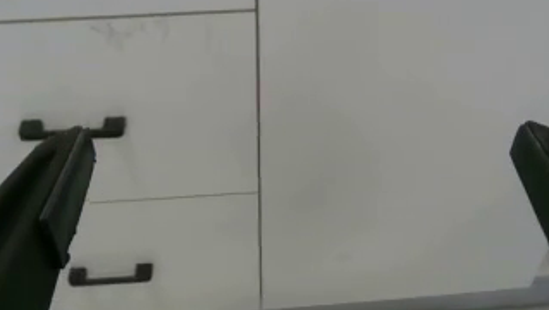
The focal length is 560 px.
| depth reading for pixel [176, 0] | 51.3 centimetres. |
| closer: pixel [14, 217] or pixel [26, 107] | Pixel [14, 217]. |
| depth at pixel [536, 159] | 12.0 centimetres. |
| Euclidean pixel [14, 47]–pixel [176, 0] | 15.9 centimetres. |
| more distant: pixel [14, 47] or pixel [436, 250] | Pixel [436, 250]. |
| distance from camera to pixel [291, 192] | 65.4 centimetres. |
